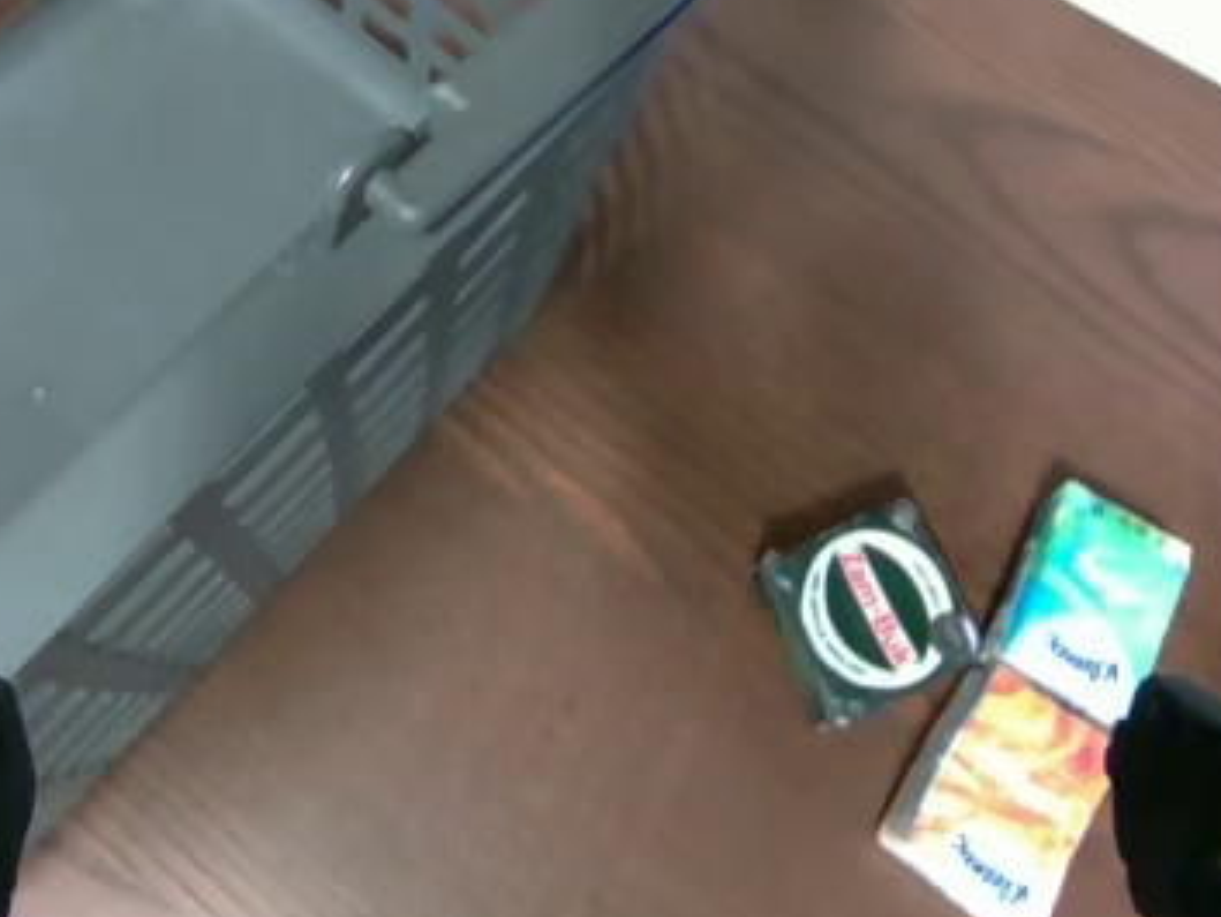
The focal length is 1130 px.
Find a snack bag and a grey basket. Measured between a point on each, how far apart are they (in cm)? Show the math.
Snack bag: at (1004, 790), depth ≈ 37.5 cm
Grey basket: at (119, 22), depth ≈ 48.1 cm
Offset in the image plane ≈ 44.5 cm
Depth offset = 48.1 - 37.5 = 10.6 cm
Total distance = √(offset in the image plane² + depth offset²) = √(44.5² + 10.6²) = 45.7 cm
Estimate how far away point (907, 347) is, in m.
0.47
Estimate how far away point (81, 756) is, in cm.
30.7
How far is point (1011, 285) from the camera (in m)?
0.48
